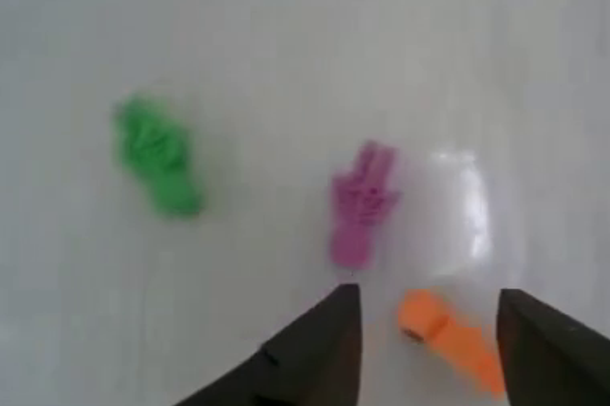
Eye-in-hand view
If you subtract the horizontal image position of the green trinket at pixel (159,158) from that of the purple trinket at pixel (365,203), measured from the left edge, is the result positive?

yes

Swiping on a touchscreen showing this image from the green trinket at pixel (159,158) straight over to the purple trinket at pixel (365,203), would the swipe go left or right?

right

